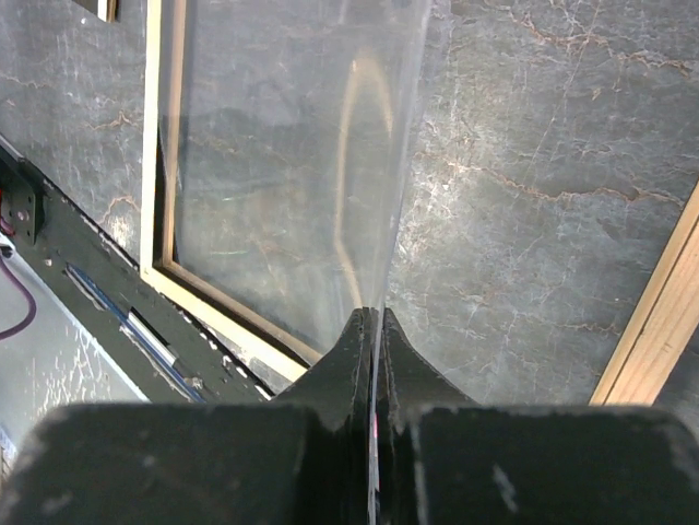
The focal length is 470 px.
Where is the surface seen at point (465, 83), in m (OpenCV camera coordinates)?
(0.053, -0.081, 0.212)

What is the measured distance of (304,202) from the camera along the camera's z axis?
287 millimetres

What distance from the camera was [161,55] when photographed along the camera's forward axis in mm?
330

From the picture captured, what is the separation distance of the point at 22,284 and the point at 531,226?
56.7 cm

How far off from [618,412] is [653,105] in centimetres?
18.3

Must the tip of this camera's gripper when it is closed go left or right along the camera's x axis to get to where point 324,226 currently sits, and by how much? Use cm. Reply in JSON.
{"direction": "left", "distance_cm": 2.2}

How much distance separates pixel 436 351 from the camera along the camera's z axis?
252 millimetres

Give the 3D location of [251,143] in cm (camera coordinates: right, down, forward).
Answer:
(-6.1, -7.5, 30.1)

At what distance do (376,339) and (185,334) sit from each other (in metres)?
0.316

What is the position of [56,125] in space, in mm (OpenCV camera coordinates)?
(-266, -125, 445)

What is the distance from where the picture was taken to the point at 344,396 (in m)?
0.080

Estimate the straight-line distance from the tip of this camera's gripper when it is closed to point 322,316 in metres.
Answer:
0.151

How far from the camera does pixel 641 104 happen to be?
17.3cm

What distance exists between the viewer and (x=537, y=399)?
0.223 meters

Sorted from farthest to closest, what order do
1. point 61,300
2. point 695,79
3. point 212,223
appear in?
point 61,300, point 212,223, point 695,79

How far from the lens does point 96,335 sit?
47.9 cm

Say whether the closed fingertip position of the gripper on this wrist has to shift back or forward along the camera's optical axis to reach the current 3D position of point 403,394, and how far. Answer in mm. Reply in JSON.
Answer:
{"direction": "back", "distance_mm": 70}

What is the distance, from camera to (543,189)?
20.2cm

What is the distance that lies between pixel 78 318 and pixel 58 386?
0.130 metres

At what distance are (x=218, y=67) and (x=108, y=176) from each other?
169mm

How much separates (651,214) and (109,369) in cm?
48.3

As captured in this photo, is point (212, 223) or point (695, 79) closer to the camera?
point (695, 79)

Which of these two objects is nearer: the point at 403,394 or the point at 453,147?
the point at 403,394

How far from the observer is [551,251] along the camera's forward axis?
20.5 cm

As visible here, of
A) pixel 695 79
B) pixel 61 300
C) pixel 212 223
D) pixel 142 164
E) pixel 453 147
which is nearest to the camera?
pixel 695 79

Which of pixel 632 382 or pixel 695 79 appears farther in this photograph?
pixel 632 382

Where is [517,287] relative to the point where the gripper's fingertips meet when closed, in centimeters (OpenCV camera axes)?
(7.1, -0.6, 6.9)
